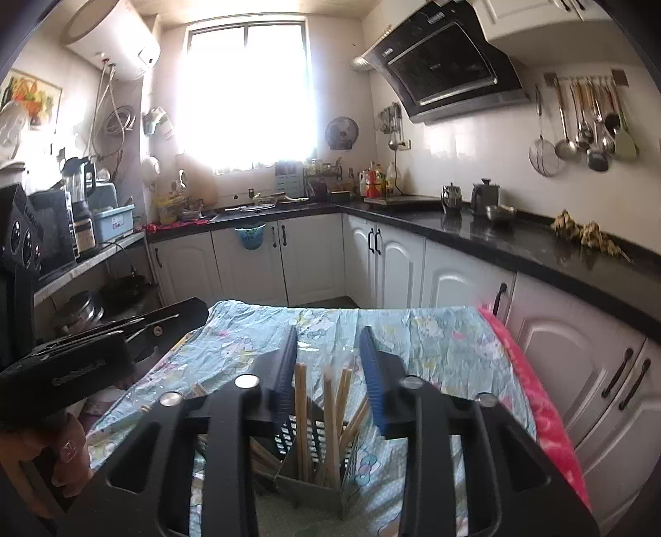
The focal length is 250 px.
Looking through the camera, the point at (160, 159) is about 1.54 m away.
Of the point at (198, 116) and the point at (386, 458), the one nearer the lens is the point at (386, 458).
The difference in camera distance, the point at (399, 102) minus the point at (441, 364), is 1.13 m.
